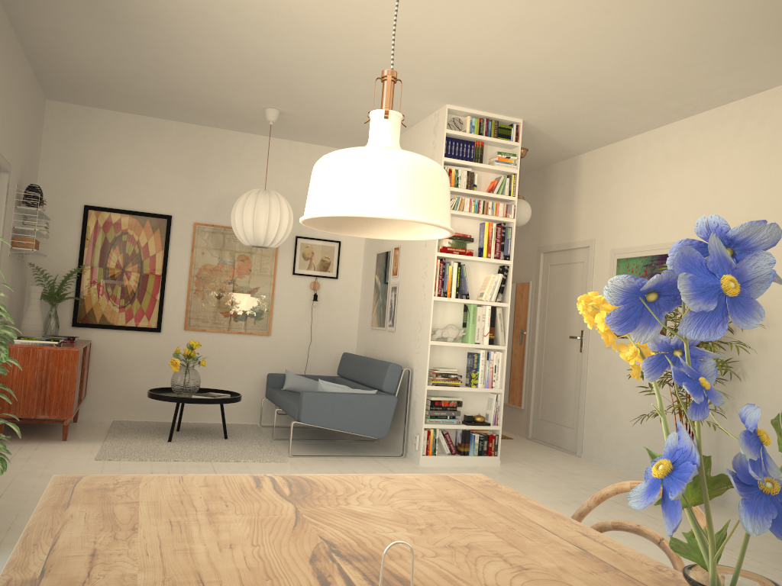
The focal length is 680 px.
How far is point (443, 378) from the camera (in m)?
5.507
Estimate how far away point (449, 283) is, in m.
5.545
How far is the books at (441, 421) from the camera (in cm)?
553.5
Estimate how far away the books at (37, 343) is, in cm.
513.3
